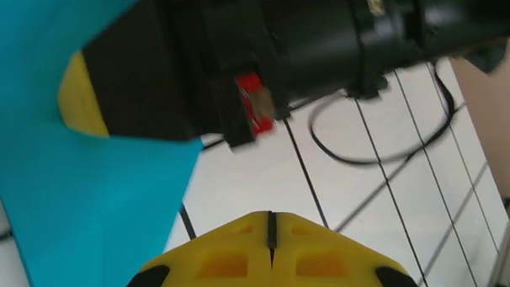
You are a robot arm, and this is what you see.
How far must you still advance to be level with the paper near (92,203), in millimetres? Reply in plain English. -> The forward offset of the paper near (92,203) from the gripper's fingertips along the approach axis is 48 millimetres.
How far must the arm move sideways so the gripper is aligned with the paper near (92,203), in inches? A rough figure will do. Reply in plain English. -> To line the gripper up with the paper near (92,203), it needs to move 3 inches left.
